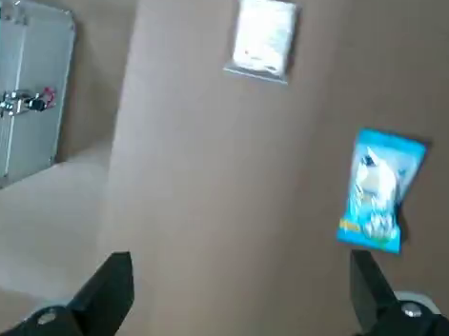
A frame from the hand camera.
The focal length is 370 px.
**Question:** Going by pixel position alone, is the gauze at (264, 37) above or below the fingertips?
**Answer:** Above.

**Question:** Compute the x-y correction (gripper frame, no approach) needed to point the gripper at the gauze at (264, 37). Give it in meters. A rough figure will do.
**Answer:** 0.01 m right; 0.13 m up.

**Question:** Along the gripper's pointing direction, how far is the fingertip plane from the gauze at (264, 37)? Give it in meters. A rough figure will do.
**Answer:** 0.38 m.

